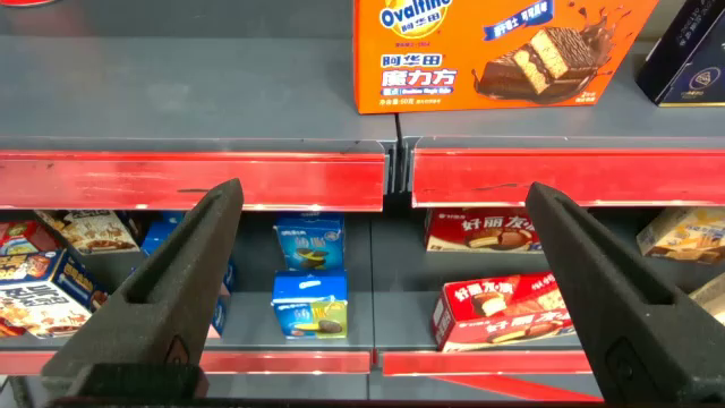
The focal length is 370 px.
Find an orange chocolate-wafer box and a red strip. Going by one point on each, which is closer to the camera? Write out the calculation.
Orange chocolate-wafer box: at (454, 54), depth ≈ 23.2 cm
Red strip: at (482, 383), depth ≈ 60.3 cm
Depths: 23.2 < 60.3
Answer: orange chocolate-wafer box
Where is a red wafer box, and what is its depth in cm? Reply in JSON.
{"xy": [494, 311], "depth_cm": 47.9}
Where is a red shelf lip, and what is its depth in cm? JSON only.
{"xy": [117, 180], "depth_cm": 24.8}
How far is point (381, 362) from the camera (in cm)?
56.2
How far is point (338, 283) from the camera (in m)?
0.480
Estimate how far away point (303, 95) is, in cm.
27.9
